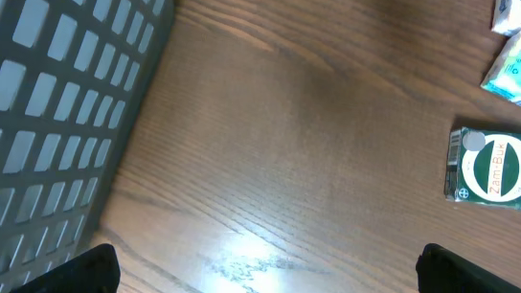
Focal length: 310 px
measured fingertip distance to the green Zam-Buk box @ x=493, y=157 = 25cm
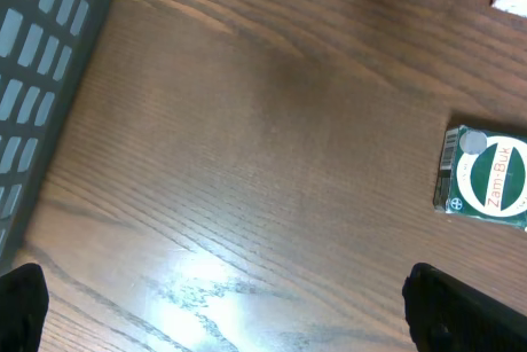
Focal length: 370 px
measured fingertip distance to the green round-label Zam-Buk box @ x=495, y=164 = 25cm
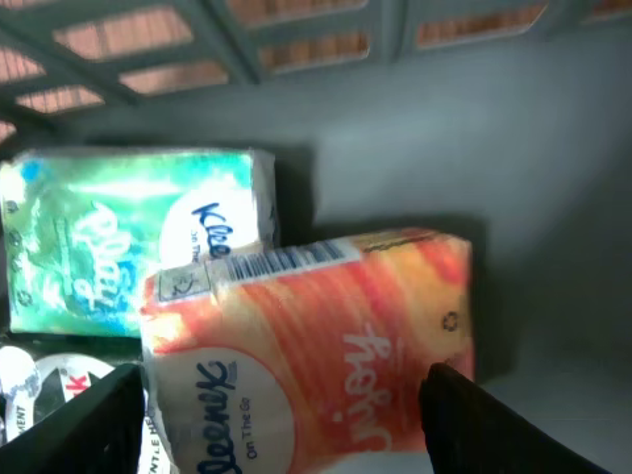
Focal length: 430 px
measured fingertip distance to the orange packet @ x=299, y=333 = 2cm
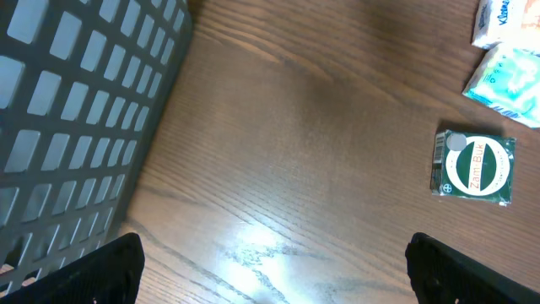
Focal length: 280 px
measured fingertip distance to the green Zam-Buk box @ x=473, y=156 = 25cm
